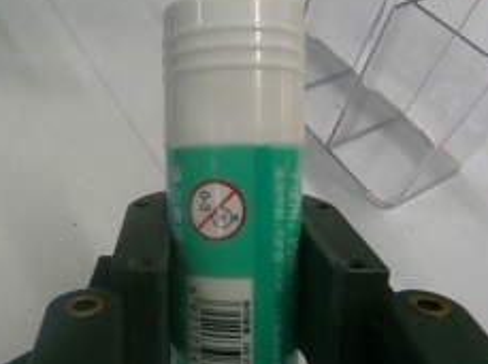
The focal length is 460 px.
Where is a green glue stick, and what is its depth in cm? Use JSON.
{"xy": [233, 47], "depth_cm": 7.8}
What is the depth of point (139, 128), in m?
0.234
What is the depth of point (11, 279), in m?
0.182
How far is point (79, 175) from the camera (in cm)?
21.4
